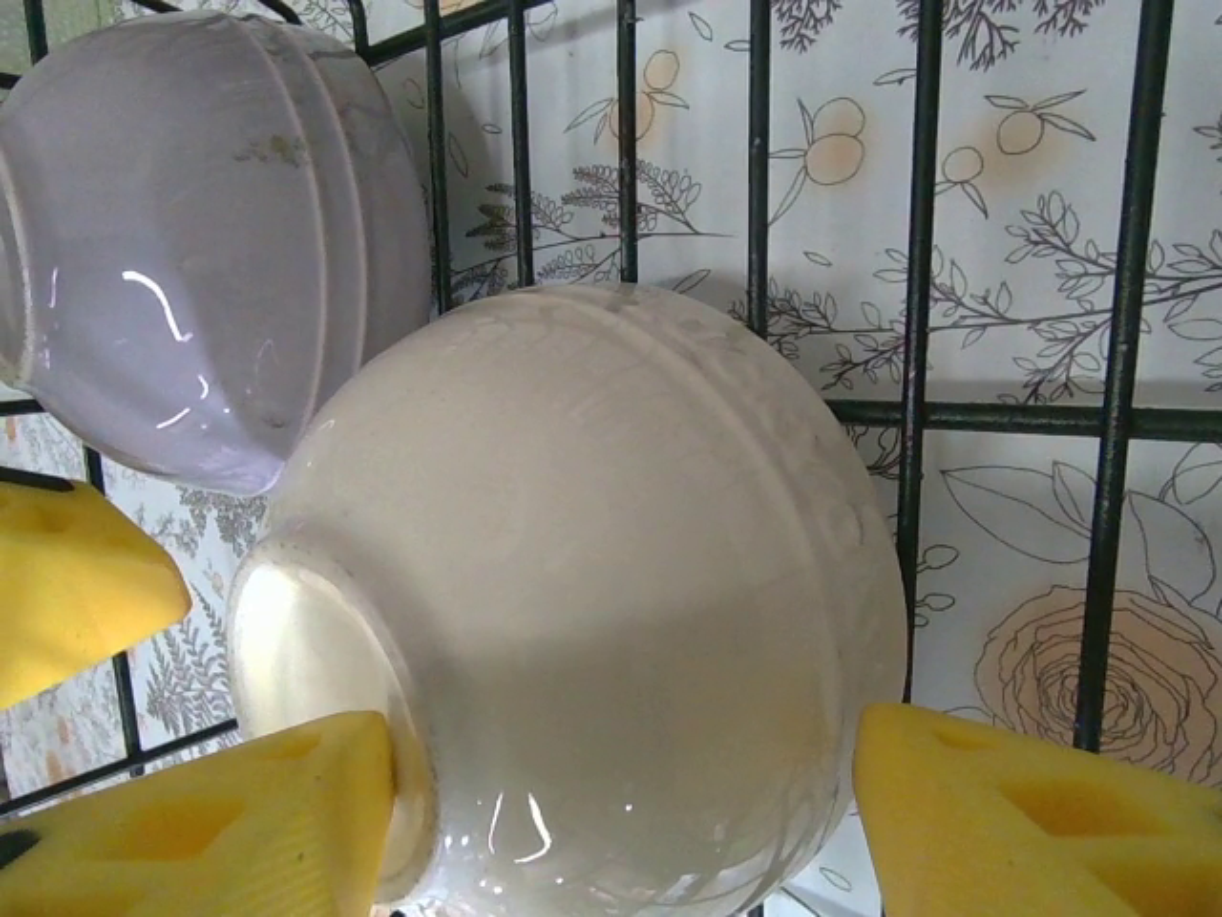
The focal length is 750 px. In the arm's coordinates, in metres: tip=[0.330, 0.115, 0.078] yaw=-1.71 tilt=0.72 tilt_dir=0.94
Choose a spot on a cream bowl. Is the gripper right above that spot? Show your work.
Cream bowl: pixel (573, 574)
Spot straight below the gripper: (626, 742)
Error right in the picture ≈ -0.004 m
Error up in the picture ≈ 0.023 m
Picture right, in the arm's axes = (cos(yaw), sin(yaw)) = (cos(-1.71), sin(-1.71)) = (-0.139, -0.990)
Picture up, in the arm's axes = (-sin(yaw), cos(yaw)) = (0.990, -0.139)
Move = error right × picture right + error up × picture up = -0.004 × (-0.139, -0.990) + 0.023 × (0.990, -0.139) = (0.023, 0.001) m
New position = tip + move = (0.330, 0.115) + (0.023, 0.001) = (0.353, 0.116) m
Length of the move = √(0.023² + 0.001²) = 0.023 m
Lined up (within 0.02 m)? 0.023 ≥ 0.02, so no
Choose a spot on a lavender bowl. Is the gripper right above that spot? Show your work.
Lavender bowl: pixel (191, 230)
Spot straight below the gripper: (626, 742)
Error right in the picture ≈ -0.098 m
Error up in the picture ≈ 0.074 m
Picture right, in the arm's axes = (cos(yaw), sin(yaw)) = (cos(-1.71), sin(-1.71)) = (-0.139, -0.990)
Picture up, in the arm's axes = (-sin(yaw), cos(yaw)) = (0.990, -0.139)
Move = error right × picture right + error up × picture up = -0.098 × (-0.139, -0.990) + 0.074 × (0.990, -0.139) = (0.087, 0.087) m
New position = tip + move = (0.330, 0.115) + (0.087, 0.087) = (0.417, 0.202) m
Length of the move = √(0.087² + 0.087²) = 0.123 m
Lined up (within 0.02 m)? 0.123 ≥ 0.02, so no
